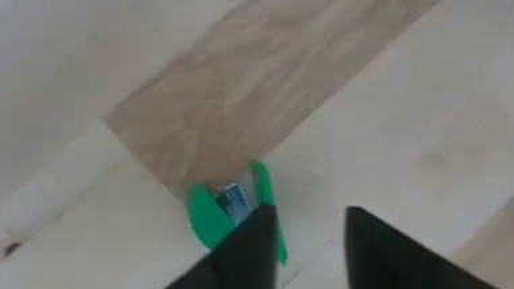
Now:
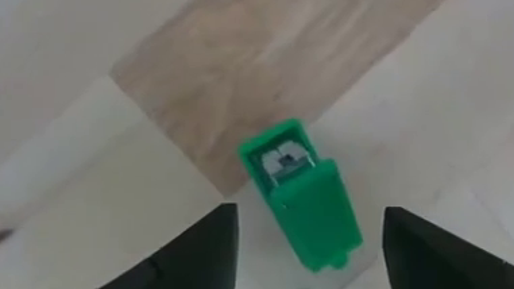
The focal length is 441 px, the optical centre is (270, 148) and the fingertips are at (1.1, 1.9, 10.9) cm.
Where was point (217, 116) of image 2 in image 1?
[188, 152]
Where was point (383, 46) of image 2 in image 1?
[316, 101]
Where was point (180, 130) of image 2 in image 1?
[157, 164]
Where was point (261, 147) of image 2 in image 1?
[221, 178]
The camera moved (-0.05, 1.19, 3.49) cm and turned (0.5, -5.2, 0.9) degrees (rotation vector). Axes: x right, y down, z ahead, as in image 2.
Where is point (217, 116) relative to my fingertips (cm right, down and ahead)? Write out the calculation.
In image 1: (188, 152)
Lens distortion: small
Corrected for the turn = (188, 152) rotated by (-0.5, 5.2, -0.9) degrees = (229, 157)
Disparity in y = 157 - 116 = 41 px
Pixels from centre = 157 - 148 = 9 px
Depth = (focal length × move down - pixels from centre × move ahead) / disparity = (441 × 1.19 - 9 × 3.49) / 41 = (524.79 - 31.41) / 41 = 493.38 / 41 = 12.0 cm
Right of the camera = (x - centre x) × depth / focal length = (217 - 270) × 12.0 / 441 = -1.4 cm
Down from the camera = (y - centre y) × depth / focal length = (116 - 148) × 12.0 / 441 = -0.9 cm
From the fingertips = (right, down, depth) - fingertips = (-1.4, -0.9, 12.0) - (1.1, 1.9, 10.9) = (-2.5, -2.8, 1.1) cm
Would the fingertips close on that exact spot? no
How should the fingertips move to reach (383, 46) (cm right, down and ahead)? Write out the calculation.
In image 1: (316, 101)
Lens distortion: small
Corrected for the turn = (316, 101) rotated by (-0.5, 5.2, -0.9) degrees = (356, 103)
Disparity in y = 103 - 46 = 57 px
Pixels from centre = 103 - 148 = -45 px
Depth = (focal length × move down - pixels from centre × move ahead) / disparity = (441 × 1.19 - (-45) × 3.49) / 57 = (524.79 - (-157.05)) / 57 = 681.84 / 57 = 12.0 cm
Right of the camera = (x - centre x) × depth / focal length = (383 - 270) × 12.0 / 441 = 3.1 cm
Down from the camera = (y - centre y) × depth / focal length = (46 - 148) × 12.0 / 441 = -2.8 cm
From the fingertips = (right, down, depth) - fingertips = (3.1, -2.8, 12.0) - (1.1, 1.9, 10.9) = (2.0, -4.7, 1.1) cm
Would the fingertips close on that exact spot? no
